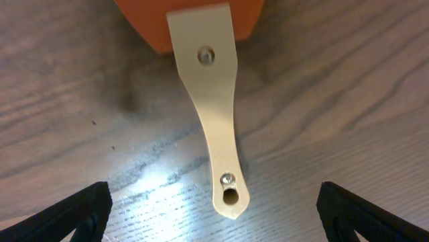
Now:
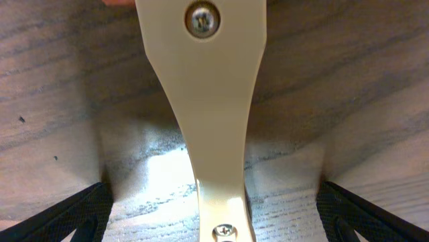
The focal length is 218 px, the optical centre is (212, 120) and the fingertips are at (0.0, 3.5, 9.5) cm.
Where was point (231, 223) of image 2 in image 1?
[231, 171]
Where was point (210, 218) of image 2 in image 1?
[217, 169]
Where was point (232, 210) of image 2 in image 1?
[231, 159]
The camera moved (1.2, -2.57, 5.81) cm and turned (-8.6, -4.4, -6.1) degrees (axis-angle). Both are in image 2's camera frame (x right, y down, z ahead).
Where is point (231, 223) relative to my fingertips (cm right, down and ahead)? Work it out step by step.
Same point in image 1: (231, 171)
Lens distortion: small
With the camera's turn undone = (231, 171) rotated by (8.6, 4.4, 6.1) degrees = (244, 140)
Disparity in y = 140 − 223 = -83 px
Pixels from centre = 140 − 120 = 20 px
Depth = (focal length × move down − pixels from centre × move ahead) / disparity = (218 × (-2.57) − 20 × 5.81) / (-83) = (-560.26 − 116.2) / (-83) = -676.46 / (-83) = 8.2 cm
Right of the camera = (x − centre x) × depth / focal length = (231 − 212) × 8.2 / 218 = 0.7 cm
Down from the camera = (y − centre y) × depth / focal length = (223 − 120) × 8.2 / 218 = 3.9 cm
Offset = (right, down, depth) − fingertips = (0.7, 3.9, 8.2) − (0.0, 3.5, 9.5) = (0.7, 0.4, -1.3) cm
Would closing now pinch that exact spot? yes
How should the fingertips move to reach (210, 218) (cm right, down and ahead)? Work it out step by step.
Same point in image 1: (217, 169)
Lens distortion: small
With the camera's turn undone = (217, 169) rotated by (8.6, 4.4, 6.1) degrees = (230, 137)
Disparity in y = 137 − 218 = -81 px
Pixels from centre = 137 − 120 = 17 px
Depth = (focal length × move down − pixels from centre × move ahead) / disparity = (218 × (-2.57) − 17 × 5.81) / (-81) = (-560.26 − 98.77) / (-81) = -659.03 / (-81) = 8.1 cm
Right of the camera = (x − centre x) × depth / focal length = (210 − 212) × 8.1 / 218 = -0.1 cm
Down from the camera = (y − centre y) × depth / focal length = (218 − 120) × 8.1 / 218 = 3.6 cm
Offset = (right, down, depth) − fingertips = (-0.1, 3.6, 8.1) − (0.0, 3.5, 9.5) = (-0.1, 0.1, -1.4) cm
Would closing now pinch that exact spot? yes
